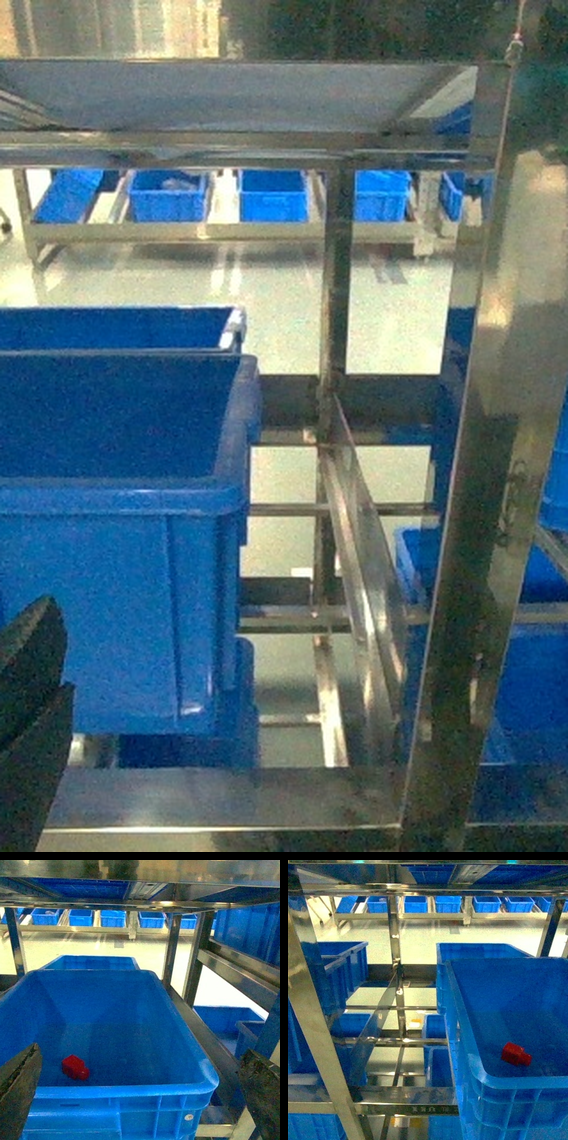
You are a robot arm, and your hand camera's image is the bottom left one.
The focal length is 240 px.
By how much should the gripper move forward to bring its tips level with the red block near (75, 1066)? Report lengths in m. Just the number.
0.270
Is the red block near (75, 1066) higher or lower than the gripper's aim point in the wrist camera, and by what distance? Report lengths in m.
down 0.281
So is the red block near (75, 1066) left of the fingers, or right of them?
left
